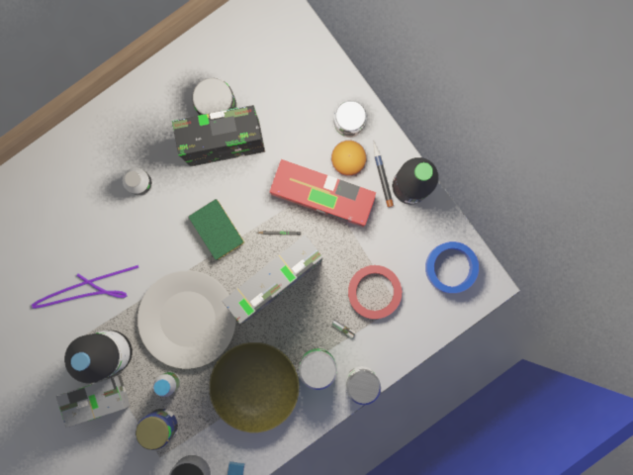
From this photo, how wide is the jar @ (213, 96)?
A: 0.15 metres B: 0.29 metres C: 0.04 metres D: 0.08 metres
Answer:
D
distance from the bottle @ (414, 180) to the plate @ (186, 320)?
A: 0.28 metres B: 2.30 metres C: 1.14 metres D: 0.56 metres
Answer:
D
